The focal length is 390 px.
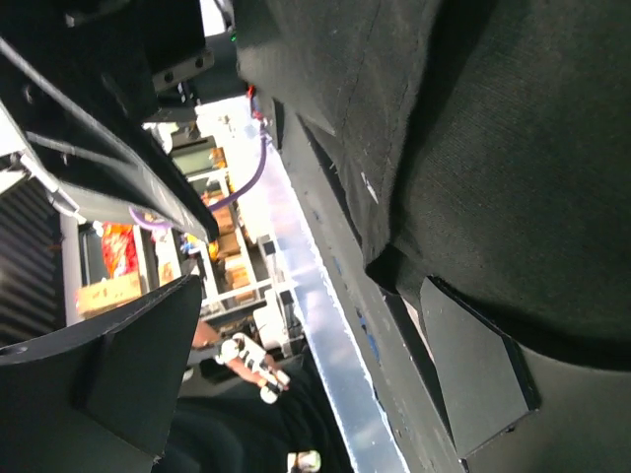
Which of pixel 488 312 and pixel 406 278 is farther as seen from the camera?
pixel 406 278

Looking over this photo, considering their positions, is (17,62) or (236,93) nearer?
(17,62)

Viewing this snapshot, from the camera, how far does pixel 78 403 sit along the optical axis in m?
0.074

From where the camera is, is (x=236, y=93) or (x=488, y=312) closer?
(x=488, y=312)

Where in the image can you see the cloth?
(493,148)

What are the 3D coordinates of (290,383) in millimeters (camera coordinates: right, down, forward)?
(-73, 403, 1051)

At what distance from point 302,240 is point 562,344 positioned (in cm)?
36.6

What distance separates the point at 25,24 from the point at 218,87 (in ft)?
0.911

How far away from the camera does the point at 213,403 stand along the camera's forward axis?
0.975 m

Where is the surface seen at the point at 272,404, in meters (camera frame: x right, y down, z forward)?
(-0.117, 0.444, 1.013)

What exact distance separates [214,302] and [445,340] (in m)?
3.702

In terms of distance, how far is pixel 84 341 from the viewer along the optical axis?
80 millimetres

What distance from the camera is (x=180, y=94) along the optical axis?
0.358 meters

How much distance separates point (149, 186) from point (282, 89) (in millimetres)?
90

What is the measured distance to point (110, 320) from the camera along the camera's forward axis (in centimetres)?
9.5

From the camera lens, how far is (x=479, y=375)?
98mm

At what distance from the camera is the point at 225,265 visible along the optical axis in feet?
12.578

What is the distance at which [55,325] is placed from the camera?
3764 mm
